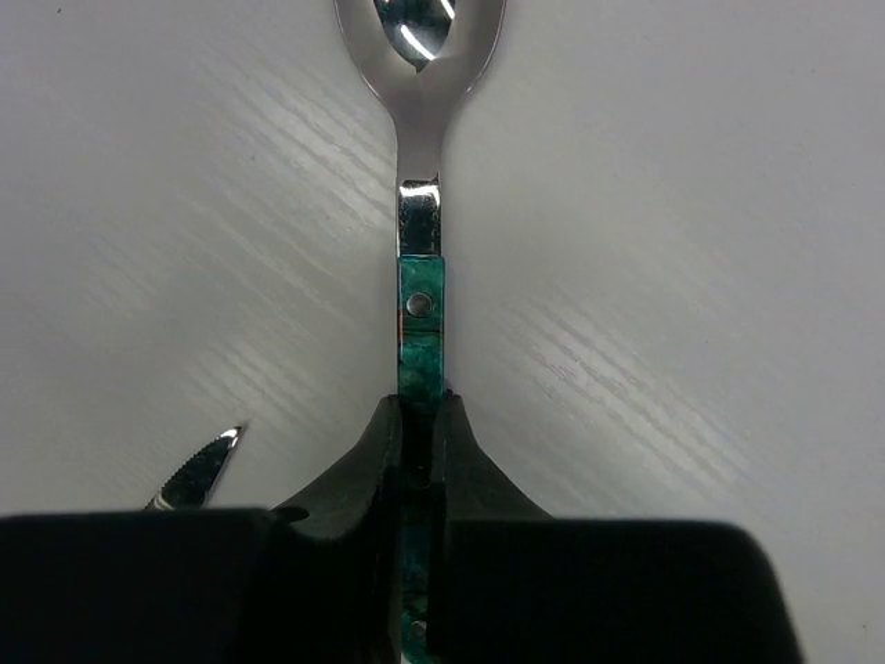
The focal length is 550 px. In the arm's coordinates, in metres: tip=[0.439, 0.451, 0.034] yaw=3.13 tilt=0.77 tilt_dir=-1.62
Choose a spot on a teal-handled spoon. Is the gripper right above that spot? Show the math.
Teal-handled spoon: pixel (419, 307)
Spot straight below the gripper: (426, 406)
Error right in the image ≈ -0.001 m
Error up in the image ≈ 0.027 m
Image right, in the arm's axes = (cos(yaw), sin(yaw)) = (cos(3.13), sin(3.13)) = (-1.000, 0.012)
Image up, in the arm's axes = (-sin(yaw), cos(yaw)) = (-0.012, -1.000)
Move = error right × image right + error up × image up = -0.001 × (-1.000, 0.012) + 0.027 × (-0.012, -1.000) = (0.001, -0.027) m
Goal = tip + move = (0.439, 0.451) + (0.001, -0.027) = (0.440, 0.424) m
Distance to move = √(0.001² + (-0.027)²) = 0.027 m
Lined up (within 0.02 m)? 0.027 ≥ 0.02, so no
